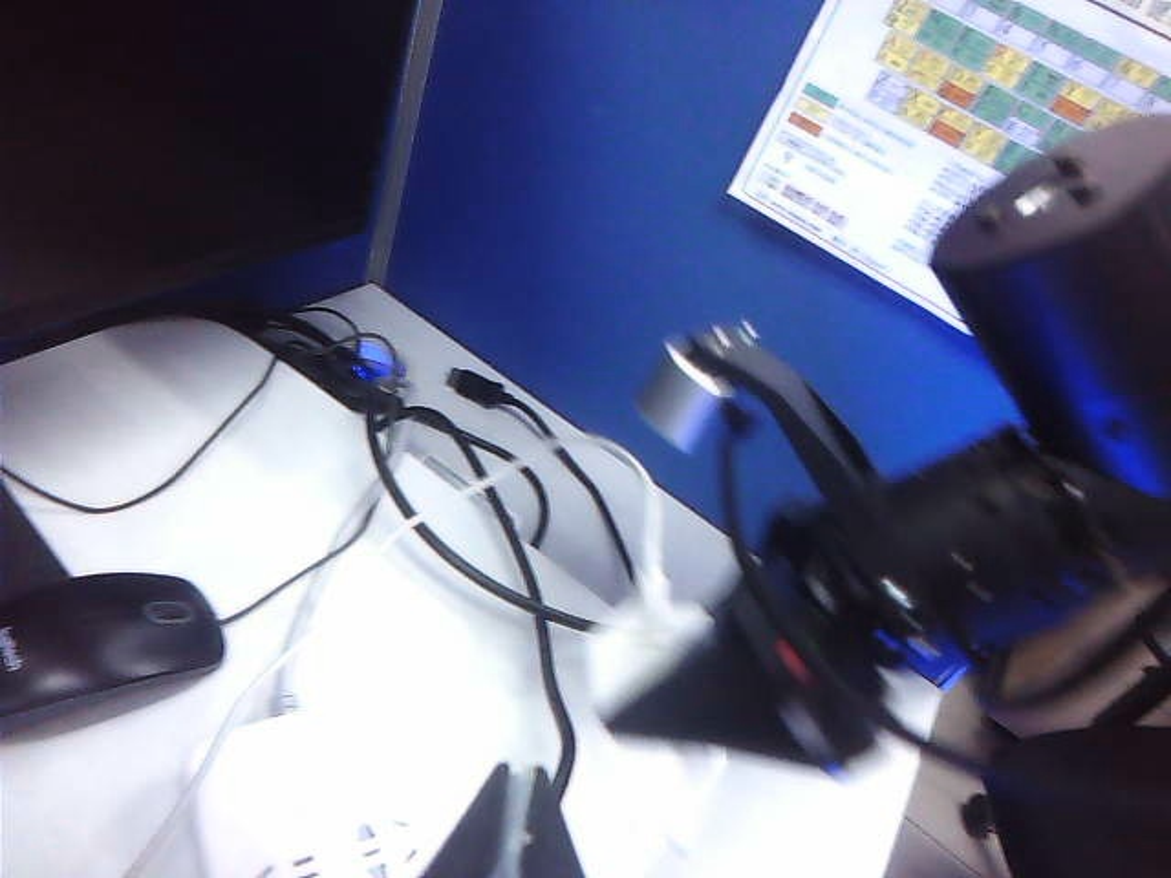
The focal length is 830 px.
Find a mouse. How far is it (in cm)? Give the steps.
Position in the image: (103, 641)
Endpoints: (83, 576), (116, 694)
Size in pixels = sqrt((116 - 83)^2 + (694 - 576)^2) = 123 px
Real size ≈ 5.5 cm
Distance from the camera = focal length * real size / size in pixels = 830 * 5.5 / 123 = 37.1 cm
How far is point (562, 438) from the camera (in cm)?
69.2
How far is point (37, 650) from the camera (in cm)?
33.0
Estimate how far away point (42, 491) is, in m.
0.42
